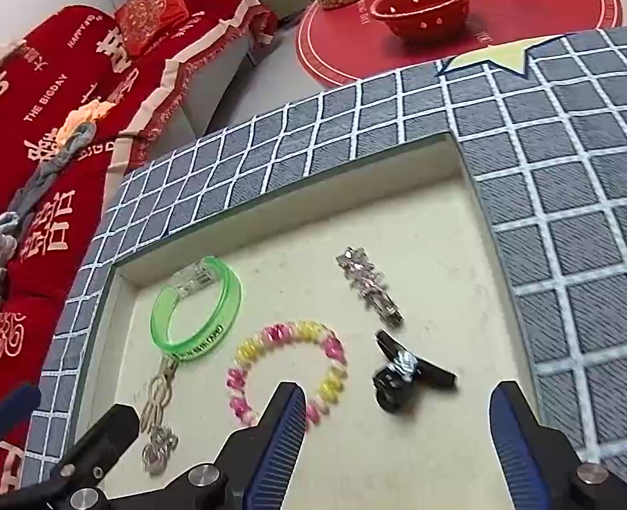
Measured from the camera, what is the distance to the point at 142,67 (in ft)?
4.845

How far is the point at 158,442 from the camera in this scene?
0.239m

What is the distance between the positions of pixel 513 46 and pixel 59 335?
0.535 m

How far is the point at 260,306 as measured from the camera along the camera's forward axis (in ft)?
0.876

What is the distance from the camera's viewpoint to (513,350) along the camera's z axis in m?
0.173

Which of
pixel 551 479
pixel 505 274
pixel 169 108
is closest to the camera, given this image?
pixel 551 479

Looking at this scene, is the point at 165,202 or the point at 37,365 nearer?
the point at 165,202

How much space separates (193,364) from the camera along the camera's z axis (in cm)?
26.7

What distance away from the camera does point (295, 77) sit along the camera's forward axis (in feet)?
5.882

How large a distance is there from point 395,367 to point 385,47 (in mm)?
654

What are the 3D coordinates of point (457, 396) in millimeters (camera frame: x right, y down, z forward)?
(64, 64, 176)

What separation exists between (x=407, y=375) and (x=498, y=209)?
114 millimetres

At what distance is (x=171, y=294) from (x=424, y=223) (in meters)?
0.191

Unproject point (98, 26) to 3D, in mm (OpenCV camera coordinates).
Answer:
(-1183, -1187, 1802)

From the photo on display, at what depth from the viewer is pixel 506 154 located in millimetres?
249

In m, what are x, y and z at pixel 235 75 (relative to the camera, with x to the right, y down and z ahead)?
(-0.433, -0.922, 2.060)

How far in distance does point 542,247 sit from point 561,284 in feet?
0.083

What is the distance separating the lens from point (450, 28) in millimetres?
591

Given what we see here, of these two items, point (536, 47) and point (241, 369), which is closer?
point (241, 369)

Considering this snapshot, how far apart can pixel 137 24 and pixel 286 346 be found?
217.6cm

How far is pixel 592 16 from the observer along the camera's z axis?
50.0 cm

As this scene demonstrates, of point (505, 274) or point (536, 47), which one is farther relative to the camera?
point (536, 47)

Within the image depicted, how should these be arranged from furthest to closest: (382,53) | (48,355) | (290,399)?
(382,53) → (48,355) → (290,399)
